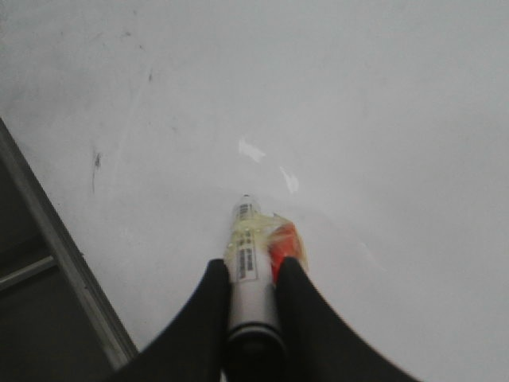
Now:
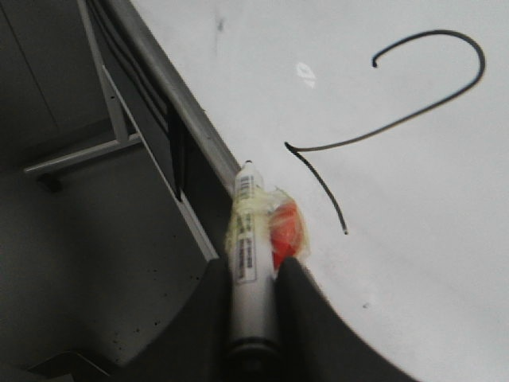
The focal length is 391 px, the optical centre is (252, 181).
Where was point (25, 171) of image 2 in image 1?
out of view
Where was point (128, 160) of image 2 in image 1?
hidden
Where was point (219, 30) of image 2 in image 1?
[97, 166]
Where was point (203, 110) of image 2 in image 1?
[81, 253]
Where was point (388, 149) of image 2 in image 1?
hidden
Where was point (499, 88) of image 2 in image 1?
[366, 222]
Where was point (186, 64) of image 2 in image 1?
[64, 203]
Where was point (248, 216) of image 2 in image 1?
moved
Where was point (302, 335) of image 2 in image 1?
on the gripper
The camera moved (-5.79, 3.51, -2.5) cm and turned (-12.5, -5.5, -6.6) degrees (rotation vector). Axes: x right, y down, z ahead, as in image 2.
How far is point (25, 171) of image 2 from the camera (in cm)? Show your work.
Same point in image 1: out of view, so can't triangulate
Estimated depth ≈ 118.7 cm
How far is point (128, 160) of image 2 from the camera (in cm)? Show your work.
Same point in image 1: hidden, so can't triangulate
Estimated depth ≈ 133.2 cm
